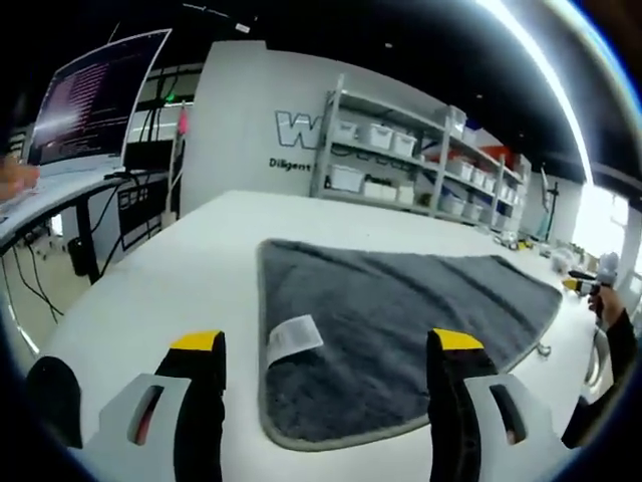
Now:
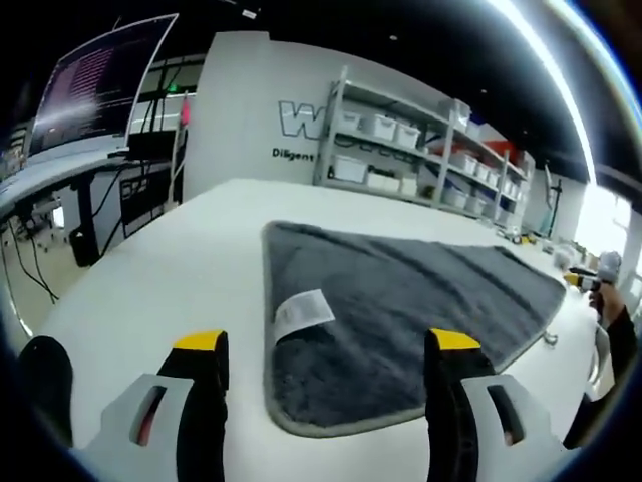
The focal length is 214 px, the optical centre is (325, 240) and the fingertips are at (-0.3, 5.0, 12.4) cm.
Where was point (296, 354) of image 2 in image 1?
[287, 375]
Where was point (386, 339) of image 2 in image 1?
[375, 359]
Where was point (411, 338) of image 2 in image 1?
[400, 357]
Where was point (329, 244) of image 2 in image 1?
[323, 262]
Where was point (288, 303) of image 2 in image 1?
[280, 328]
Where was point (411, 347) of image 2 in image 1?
[399, 366]
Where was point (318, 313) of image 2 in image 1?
[309, 338]
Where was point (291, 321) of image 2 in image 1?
[283, 346]
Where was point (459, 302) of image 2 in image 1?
[451, 318]
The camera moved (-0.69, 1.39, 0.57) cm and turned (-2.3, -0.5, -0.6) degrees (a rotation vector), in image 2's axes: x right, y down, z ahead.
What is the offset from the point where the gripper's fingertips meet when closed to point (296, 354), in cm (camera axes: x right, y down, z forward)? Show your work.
Match in image 1: (287, 375)
Lens distortion: too large to triangulate
Estimated depth ≈ 12.3 cm
Right of the camera ≈ -1.9 cm
Down from the camera ≈ 7.3 cm
Offset = (right, down, depth) − fingertips = (-1.9, 7.3, 12.3) − (-0.3, 5.0, 12.4) = (-1.6, 2.3, -0.1) cm
Would the fingertips close on that exact spot? no
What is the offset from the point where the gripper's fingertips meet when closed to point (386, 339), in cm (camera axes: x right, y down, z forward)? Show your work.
Match in image 1: (375, 359)
Lens distortion: significant, but it mostly cancels in the depth
Without the rotation = (375, 359) rotated by (2.3, 0.5, 0.6) degrees = (375, 349)
Shift in x = 375 − 386 = -11 px
Pixels from centre = 375 − 325 = 50 px
Depth = (focal length × move right − pixels from centre × move ahead) / shift = (214 × (-0.69) − 50 × 0.57) / (-11) = (-147.66 − 28.5) / (-11) = -176.16 / (-11) = 16.0 cm
Right of the camera ≈ 5.2 cm
Down from the camera ≈ 8.3 cm
Offset = (right, down, depth) − fingertips = (5.2, 8.3, 16.0) − (-0.3, 5.0, 12.4) = (5.5, 3.3, 3.6) cm
Would the fingertips close on that exact spot? no
